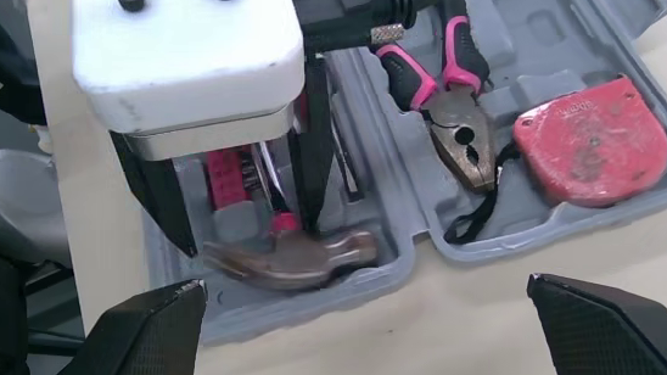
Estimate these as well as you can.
Operator: Seen through the back of a slide of this image, which side holds the red tape measure, right or left?
Options: left | right
Robot: left
Operator: If the red tape measure must end up exactly halfway across the photo, which way does it travel, left or right?
Options: left | right
Robot: left
